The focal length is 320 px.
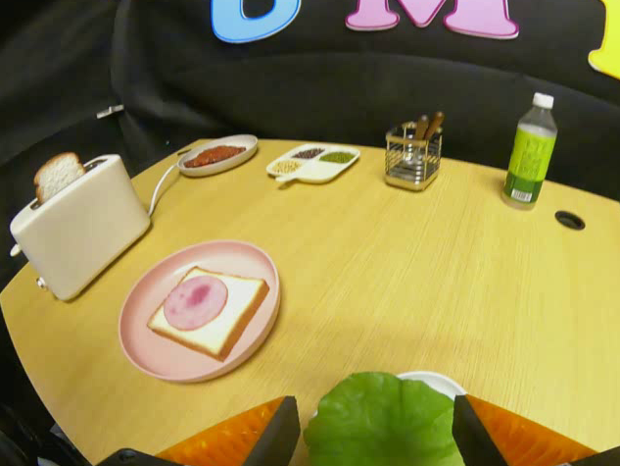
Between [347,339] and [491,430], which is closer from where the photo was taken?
[491,430]

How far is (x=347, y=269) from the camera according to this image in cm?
36.9

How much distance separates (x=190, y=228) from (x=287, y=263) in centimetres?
21.4

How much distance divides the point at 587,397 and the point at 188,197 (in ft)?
2.33

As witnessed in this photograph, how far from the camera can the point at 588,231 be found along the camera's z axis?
36.0cm

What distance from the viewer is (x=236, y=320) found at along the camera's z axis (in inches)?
11.67

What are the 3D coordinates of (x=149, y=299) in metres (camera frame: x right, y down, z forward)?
(-0.207, 0.085, 0.363)

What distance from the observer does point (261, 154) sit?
0.77m

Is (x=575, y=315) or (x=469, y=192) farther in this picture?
(x=469, y=192)

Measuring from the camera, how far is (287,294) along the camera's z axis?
35.0 cm

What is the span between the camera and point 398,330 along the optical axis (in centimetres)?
28.4

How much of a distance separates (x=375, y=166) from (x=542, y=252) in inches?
14.39

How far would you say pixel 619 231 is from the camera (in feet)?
1.13

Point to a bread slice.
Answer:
(57, 173)

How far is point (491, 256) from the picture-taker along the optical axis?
1.147 ft

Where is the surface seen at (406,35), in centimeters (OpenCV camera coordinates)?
(16.7, -49.3, 54.2)

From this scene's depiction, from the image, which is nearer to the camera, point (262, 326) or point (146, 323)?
point (262, 326)

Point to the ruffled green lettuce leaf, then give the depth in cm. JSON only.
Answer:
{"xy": [386, 444], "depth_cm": 14.3}

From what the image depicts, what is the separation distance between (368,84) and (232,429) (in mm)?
746
